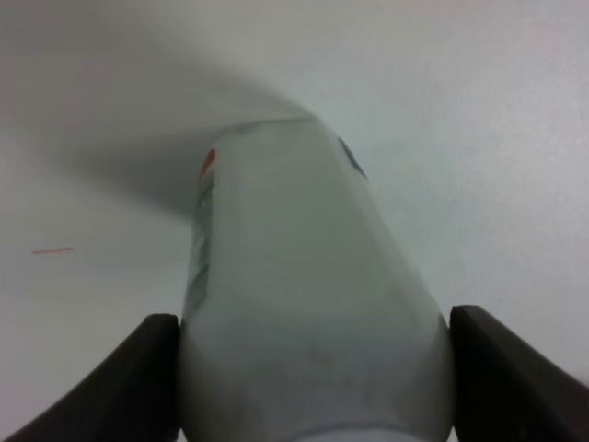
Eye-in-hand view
1. What's the range from the camera to the bottle near (304, 295) (cm)? Answer in JSON.
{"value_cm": 10}
2. What's the range from the camera to the spot at pixel (563, 62) (cm)? Answer in JSON.
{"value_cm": 20}
3. What's the range from the camera to the spot at pixel (205, 139) (cm)? Answer in JSON.
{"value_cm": 20}
4. What's the range from the camera to the spot at pixel (191, 147) (cm)? Answer in JSON.
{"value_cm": 20}
5. What's the range from the camera to the spot at pixel (559, 50) (cm)? Answer in JSON.
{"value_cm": 20}
